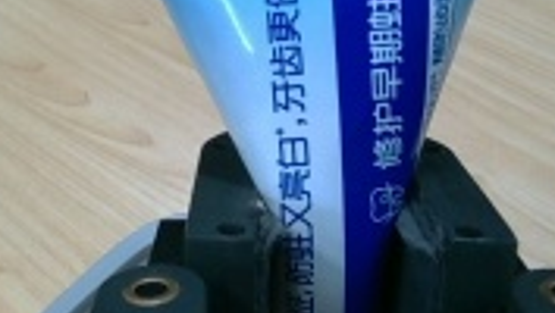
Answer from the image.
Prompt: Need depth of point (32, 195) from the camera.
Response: 333 millimeters

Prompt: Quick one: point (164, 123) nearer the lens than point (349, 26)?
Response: no

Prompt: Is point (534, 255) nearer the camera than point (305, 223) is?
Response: no

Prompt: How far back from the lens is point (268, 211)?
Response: 84 millimeters

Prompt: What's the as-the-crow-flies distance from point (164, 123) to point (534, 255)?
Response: 189 millimeters

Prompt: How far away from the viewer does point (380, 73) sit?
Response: 77 millimeters

